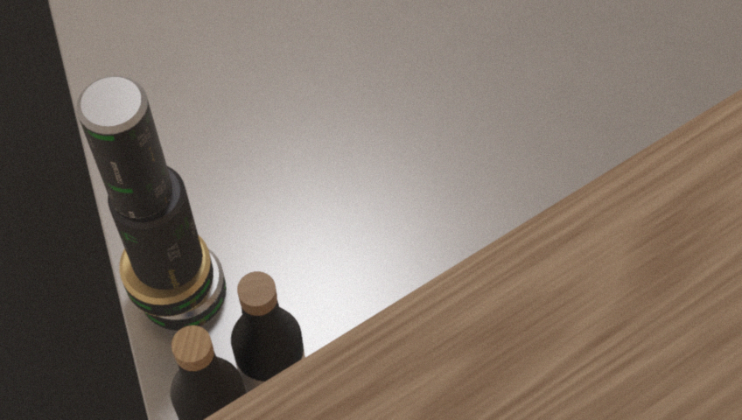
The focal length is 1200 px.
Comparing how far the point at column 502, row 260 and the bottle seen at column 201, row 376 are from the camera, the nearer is the point at column 502, row 260.
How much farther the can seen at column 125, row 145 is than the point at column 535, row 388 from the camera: 28 cm.
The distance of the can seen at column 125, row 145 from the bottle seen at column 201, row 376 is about 19 cm.
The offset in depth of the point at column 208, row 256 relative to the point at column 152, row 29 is -22 cm.
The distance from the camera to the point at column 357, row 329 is 64 cm.
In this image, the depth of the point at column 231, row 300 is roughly 118 cm.
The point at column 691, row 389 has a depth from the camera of 62 cm.
